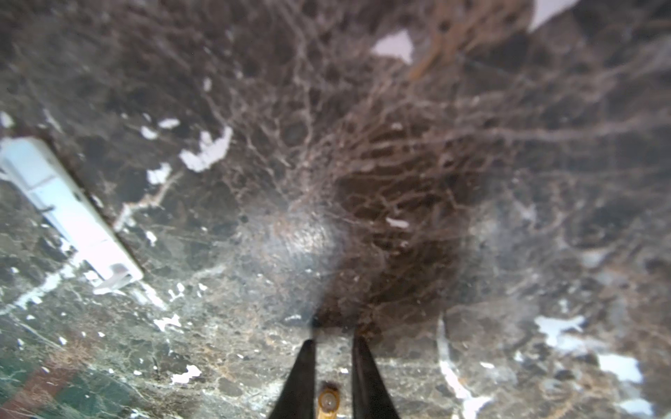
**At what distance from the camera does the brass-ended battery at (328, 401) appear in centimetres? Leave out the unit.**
11.3

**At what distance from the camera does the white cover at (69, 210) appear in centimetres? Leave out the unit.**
9.4

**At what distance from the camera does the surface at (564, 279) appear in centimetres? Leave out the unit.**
6.5

